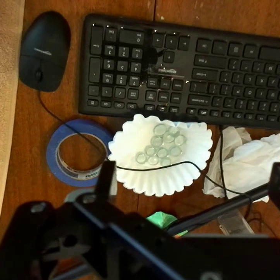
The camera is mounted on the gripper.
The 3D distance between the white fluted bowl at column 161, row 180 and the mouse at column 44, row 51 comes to 263 mm.
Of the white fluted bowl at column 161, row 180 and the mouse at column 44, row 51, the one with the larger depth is the white fluted bowl.
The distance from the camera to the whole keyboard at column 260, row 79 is 429 mm.
